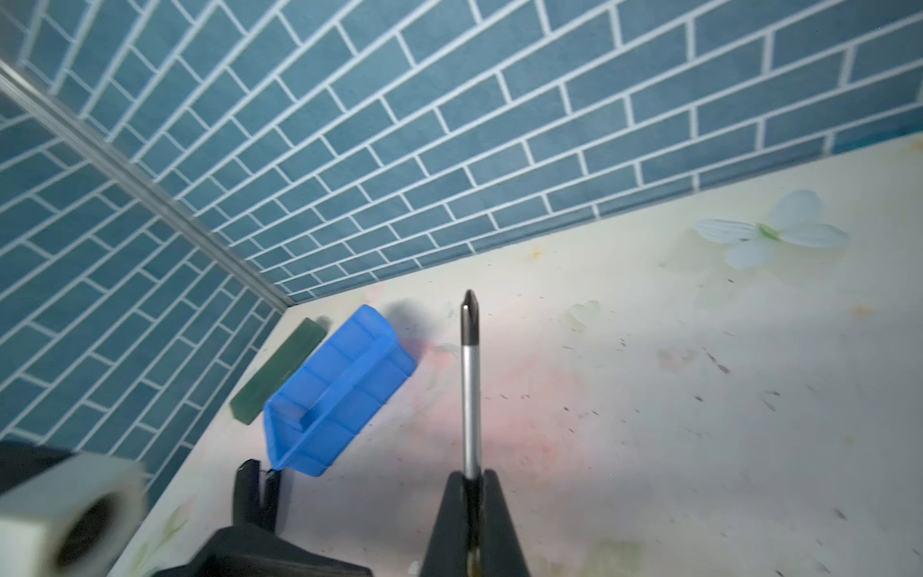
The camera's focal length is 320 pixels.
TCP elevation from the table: 21.1 cm
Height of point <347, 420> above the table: 3.1 cm
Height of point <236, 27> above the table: 39.3 cm
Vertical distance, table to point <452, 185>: 10.9 cm
